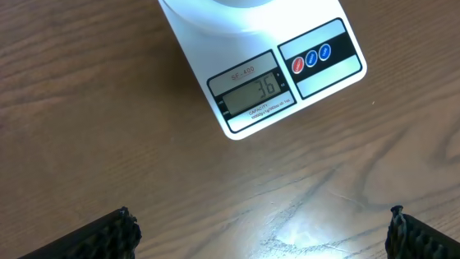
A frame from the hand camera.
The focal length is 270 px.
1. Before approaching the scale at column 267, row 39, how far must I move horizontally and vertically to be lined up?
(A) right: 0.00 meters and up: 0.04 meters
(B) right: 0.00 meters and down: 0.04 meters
A
